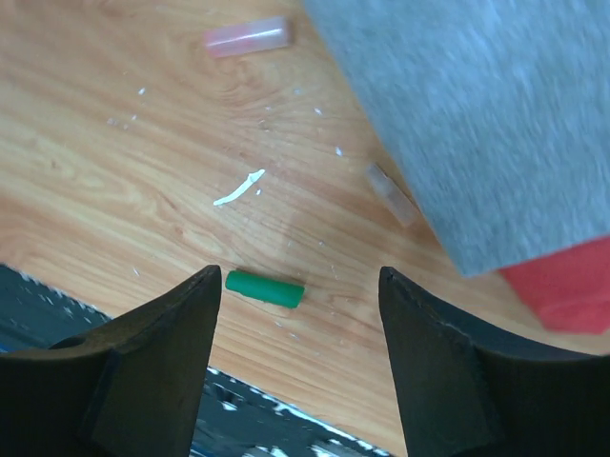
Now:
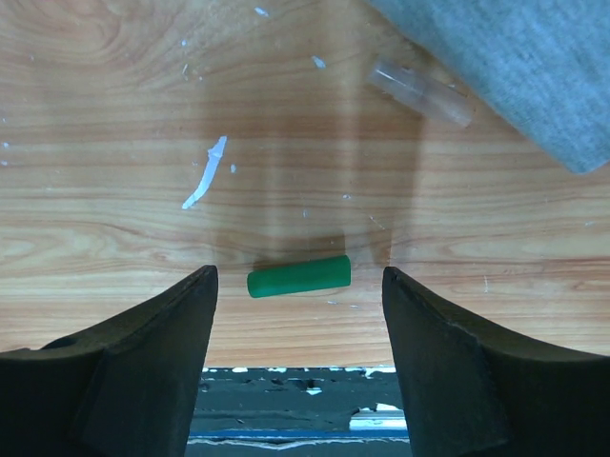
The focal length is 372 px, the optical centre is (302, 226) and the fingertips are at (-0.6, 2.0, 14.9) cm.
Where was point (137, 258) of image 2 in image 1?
[163, 225]
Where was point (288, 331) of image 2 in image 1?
[235, 335]
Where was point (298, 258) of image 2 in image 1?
[271, 275]
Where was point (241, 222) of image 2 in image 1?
[245, 230]
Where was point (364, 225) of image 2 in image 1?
[325, 270]
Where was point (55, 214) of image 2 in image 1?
[132, 171]
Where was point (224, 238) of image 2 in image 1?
[228, 237]
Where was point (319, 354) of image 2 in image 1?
[249, 369]
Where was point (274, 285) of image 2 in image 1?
[244, 285]
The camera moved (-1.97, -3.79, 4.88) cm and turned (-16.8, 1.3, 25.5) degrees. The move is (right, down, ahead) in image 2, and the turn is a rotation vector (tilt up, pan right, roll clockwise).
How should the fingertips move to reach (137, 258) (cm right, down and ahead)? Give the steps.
In image 1: (163, 225)
Lens distortion: small
Without the rotation = (163, 225) rotated by (16.8, -1.3, -25.5) degrees = (140, 181)
Shift in y = 181 - 258 = -77 px
Pixels from centre = 181 - 226 = -45 px
Depth = (focal length × move down - pixels from centre × move ahead) / shift = (372 × (-3.79) - (-45) × 4.88) / (-77) = (-1409.88 - (-219.6)) / (-77) = -1190.28 / (-77) = 15.5 cm
Right of the camera = (x - centre x) × depth / focal length = (137 - 302) × 15.5 / 372 = -6.9 cm
Down from the camera = (y - centre y) × depth / focal length = (258 - 226) × 15.5 / 372 = 1.3 cm
From the fingertips = (right, down, depth) - fingertips = (-6.9, 1.3, 15.5) - (-0.6, 2.0, 14.9) = (-6.3, -0.7, 0.6) cm
Between the fingers? no
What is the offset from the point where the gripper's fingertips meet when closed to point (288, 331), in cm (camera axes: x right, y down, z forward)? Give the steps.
In image 1: (235, 335)
Lens distortion: small
Without the rotation = (235, 335) rotated by (16.8, -1.3, -25.5) degrees = (258, 245)
Shift in y = 245 - 331 = -86 px
Pixels from centre = 245 - 226 = 19 px
Depth = (focal length × move down - pixels from centre × move ahead) / shift = (372 × (-3.79) - 19 × 4.88) / (-86) = (-1409.88 - 92.72) / (-86) = -1502.6 / (-86) = 17.5 cm
Right of the camera = (x - centre x) × depth / focal length = (288 - 302) × 17.5 / 372 = -0.7 cm
Down from the camera = (y - centre y) × depth / focal length = (331 - 226) × 17.5 / 372 = 4.9 cm
From the fingertips = (right, down, depth) - fingertips = (-0.7, 4.9, 17.5) - (-0.6, 2.0, 14.9) = (-0.1, 2.9, 2.6) cm
Between the fingers? no
